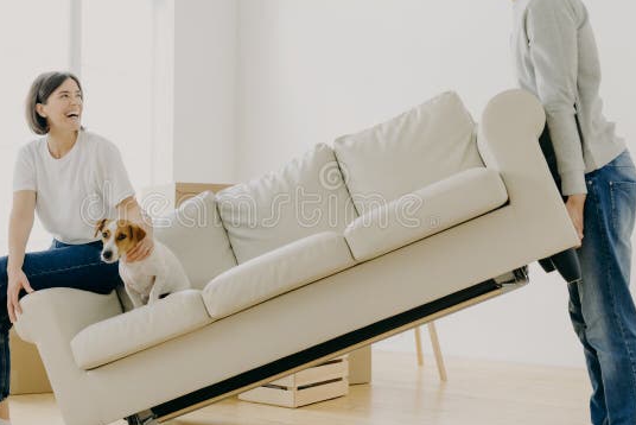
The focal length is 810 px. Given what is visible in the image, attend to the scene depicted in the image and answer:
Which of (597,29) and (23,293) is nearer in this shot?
(23,293)

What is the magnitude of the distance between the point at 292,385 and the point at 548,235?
1410 mm

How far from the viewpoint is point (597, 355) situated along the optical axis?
2354mm

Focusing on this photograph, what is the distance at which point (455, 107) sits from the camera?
9.65 feet

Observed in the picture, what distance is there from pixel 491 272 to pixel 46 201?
1478 millimetres

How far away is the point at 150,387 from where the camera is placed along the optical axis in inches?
92.3

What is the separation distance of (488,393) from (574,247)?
160cm

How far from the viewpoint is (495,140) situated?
230 cm

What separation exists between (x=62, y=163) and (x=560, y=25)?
1.62m

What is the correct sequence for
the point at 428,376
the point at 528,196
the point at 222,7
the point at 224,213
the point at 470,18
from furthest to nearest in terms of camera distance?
the point at 222,7 > the point at 470,18 > the point at 428,376 > the point at 224,213 > the point at 528,196

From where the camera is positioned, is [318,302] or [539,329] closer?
[318,302]

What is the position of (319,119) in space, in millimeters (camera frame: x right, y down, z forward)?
(11, -621, 5412)

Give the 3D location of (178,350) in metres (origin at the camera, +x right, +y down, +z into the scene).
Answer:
(-0.41, 0.40, 2.34)

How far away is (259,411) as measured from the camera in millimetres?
3230

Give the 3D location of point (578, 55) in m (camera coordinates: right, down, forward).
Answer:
(0.73, -0.44, 2.32)

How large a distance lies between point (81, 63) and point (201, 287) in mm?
2643

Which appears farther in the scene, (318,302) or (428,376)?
(428,376)

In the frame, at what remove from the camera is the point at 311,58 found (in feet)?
18.0

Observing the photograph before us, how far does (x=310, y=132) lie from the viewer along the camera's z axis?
17.9ft

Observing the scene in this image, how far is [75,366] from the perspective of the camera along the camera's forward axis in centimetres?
237

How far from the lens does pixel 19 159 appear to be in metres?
2.69

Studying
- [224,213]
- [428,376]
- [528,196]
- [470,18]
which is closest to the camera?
[528,196]

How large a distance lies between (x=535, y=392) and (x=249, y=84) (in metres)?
3.05
